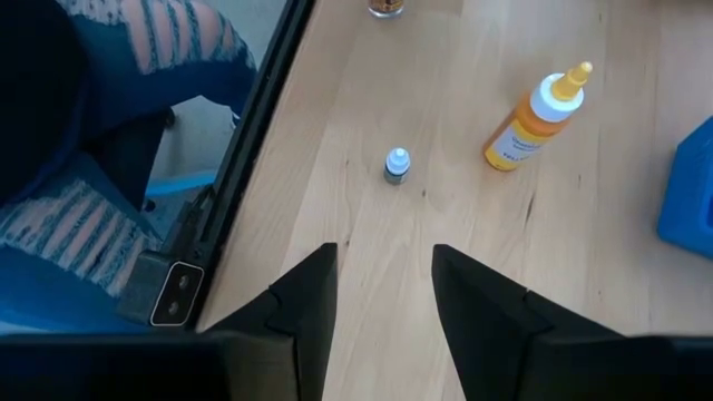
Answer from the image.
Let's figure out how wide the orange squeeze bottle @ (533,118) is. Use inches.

roughly 1.3 in

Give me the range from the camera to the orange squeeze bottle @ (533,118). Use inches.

roughly 9.3 in

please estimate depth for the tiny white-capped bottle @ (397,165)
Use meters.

roughly 0.272 m

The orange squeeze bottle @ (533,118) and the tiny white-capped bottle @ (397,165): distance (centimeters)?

roughly 9.6 cm

